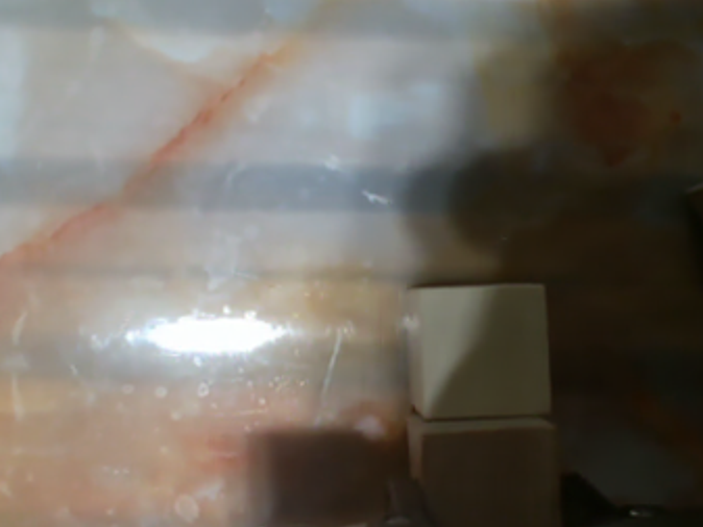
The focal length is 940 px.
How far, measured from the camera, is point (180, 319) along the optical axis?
0.792ft

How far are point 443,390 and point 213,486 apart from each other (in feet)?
0.229

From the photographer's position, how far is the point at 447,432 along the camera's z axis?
200 mm

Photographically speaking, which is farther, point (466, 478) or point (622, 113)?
point (622, 113)

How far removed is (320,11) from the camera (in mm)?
245

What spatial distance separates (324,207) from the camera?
244 millimetres

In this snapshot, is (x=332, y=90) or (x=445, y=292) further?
(x=332, y=90)

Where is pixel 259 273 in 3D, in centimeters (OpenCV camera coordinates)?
(-2.4, 0.3, 24.3)

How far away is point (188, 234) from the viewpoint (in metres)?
0.242

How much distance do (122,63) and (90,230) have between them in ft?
0.143

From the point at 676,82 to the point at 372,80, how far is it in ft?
0.259

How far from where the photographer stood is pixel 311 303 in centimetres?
24.3

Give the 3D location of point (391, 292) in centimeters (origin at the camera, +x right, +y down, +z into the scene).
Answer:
(1.0, 0.8, 24.4)

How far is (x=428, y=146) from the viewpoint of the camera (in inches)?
9.65

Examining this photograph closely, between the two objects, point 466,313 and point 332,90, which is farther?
point 332,90

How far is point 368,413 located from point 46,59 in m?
0.123

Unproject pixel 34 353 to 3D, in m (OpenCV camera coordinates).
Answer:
(-0.081, 0.023, 0.240)

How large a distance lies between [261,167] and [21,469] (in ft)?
0.325

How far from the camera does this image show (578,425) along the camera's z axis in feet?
0.804

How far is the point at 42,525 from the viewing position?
239 mm

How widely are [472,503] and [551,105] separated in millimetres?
107
